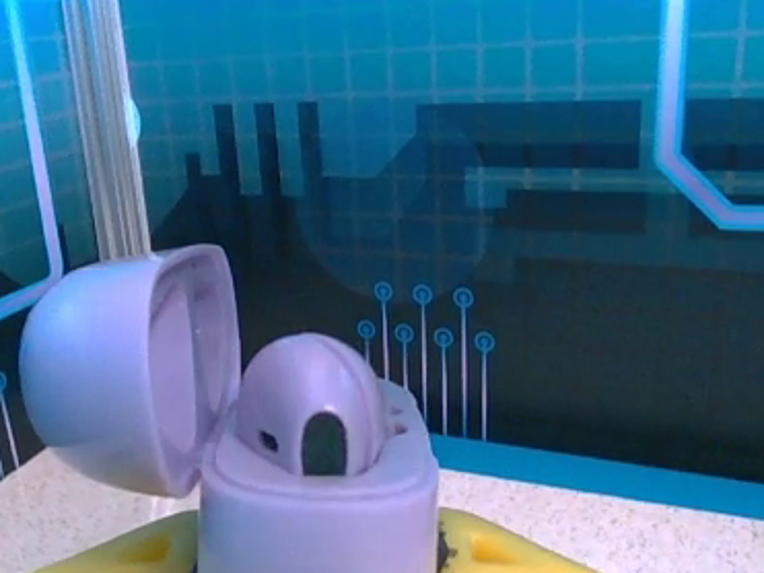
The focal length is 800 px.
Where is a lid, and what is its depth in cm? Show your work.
Position in the image: (130, 363)
Opposite edges: (130, 260), (130, 489)
Size in the image = 489 - 260 = 229 px
Real size ≈ 2.2 cm
Depth = focal length * real size / size in the image = 800 * 2.2 / 229 = 7.7 cm
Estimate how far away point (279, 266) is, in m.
0.77
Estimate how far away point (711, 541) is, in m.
0.56
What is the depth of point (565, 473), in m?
0.66
